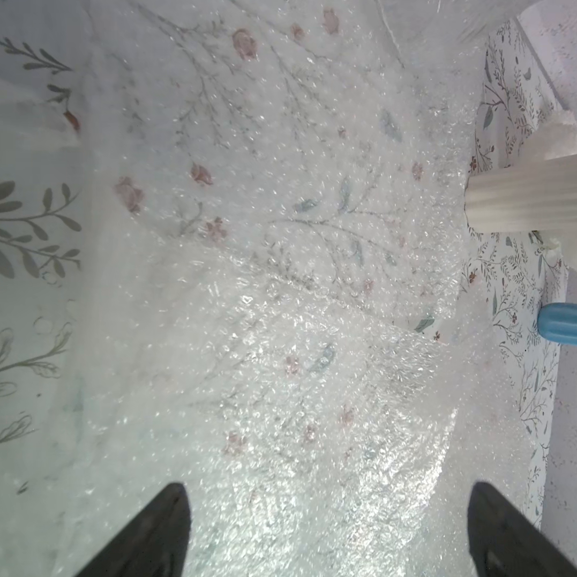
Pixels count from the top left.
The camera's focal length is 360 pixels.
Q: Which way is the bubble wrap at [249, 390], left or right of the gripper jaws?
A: Left.
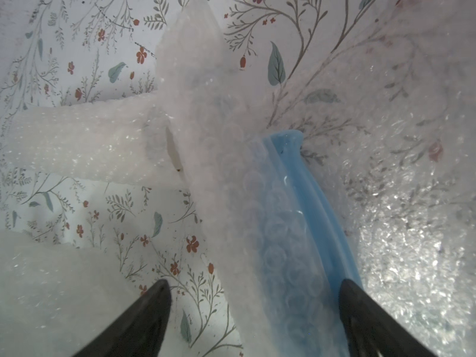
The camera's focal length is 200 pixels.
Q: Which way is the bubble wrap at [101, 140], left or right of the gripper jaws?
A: Left.
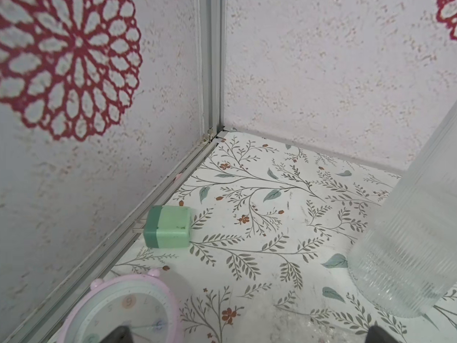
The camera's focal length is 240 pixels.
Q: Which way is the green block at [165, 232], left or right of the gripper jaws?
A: Left.
